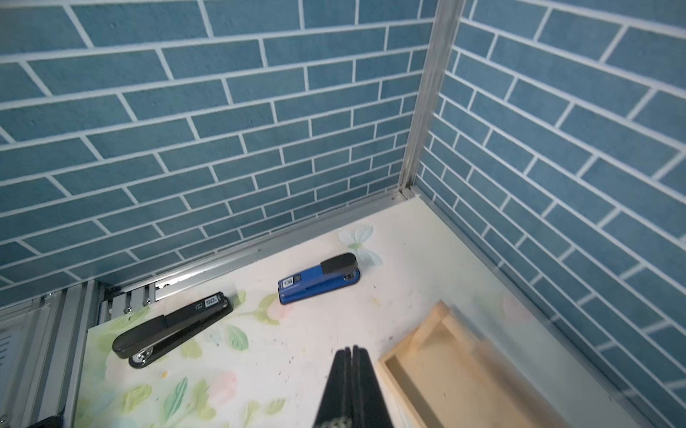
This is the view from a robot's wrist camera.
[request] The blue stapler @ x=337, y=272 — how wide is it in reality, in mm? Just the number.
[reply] 54
